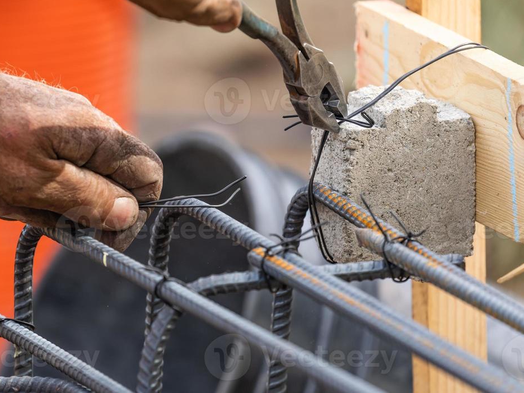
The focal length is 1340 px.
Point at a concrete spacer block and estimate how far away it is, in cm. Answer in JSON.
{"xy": [402, 172], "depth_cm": 89.9}
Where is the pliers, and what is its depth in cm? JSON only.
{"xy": [294, 37], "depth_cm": 83.4}
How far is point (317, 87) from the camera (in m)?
0.856
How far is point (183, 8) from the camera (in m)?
0.730
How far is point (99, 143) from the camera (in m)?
0.871
